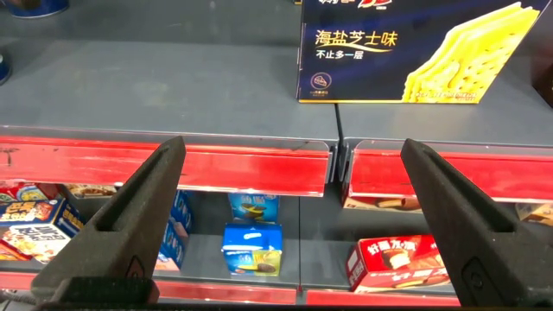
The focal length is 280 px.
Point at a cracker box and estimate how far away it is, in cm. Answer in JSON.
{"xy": [392, 51], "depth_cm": 21.0}
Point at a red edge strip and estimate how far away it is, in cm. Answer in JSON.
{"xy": [14, 280], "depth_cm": 54.4}
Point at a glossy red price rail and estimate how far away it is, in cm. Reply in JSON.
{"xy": [271, 171], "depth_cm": 22.5}
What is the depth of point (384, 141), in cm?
21.8
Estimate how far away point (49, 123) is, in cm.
23.0
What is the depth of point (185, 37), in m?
0.316
